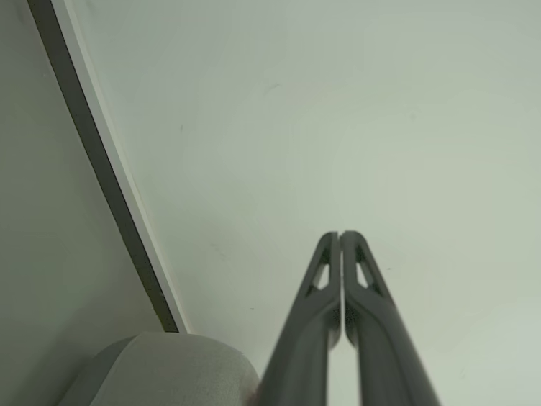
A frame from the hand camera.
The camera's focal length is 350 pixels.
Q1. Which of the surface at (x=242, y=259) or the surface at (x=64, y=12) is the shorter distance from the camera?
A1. the surface at (x=64, y=12)

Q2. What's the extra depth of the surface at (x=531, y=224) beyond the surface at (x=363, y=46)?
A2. 9 cm

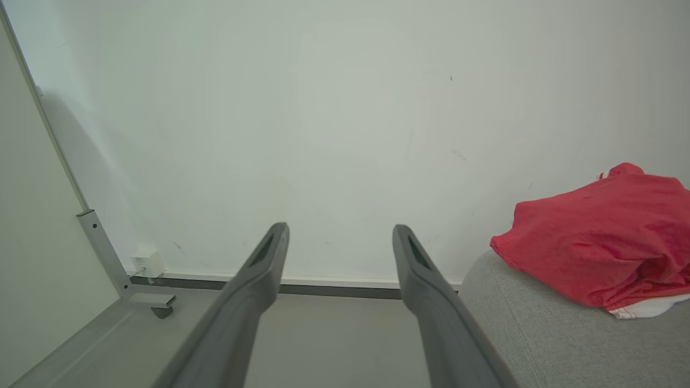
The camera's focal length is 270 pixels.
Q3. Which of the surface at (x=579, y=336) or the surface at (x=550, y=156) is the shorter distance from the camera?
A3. the surface at (x=579, y=336)

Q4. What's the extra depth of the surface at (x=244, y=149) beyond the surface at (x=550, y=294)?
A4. 42 cm

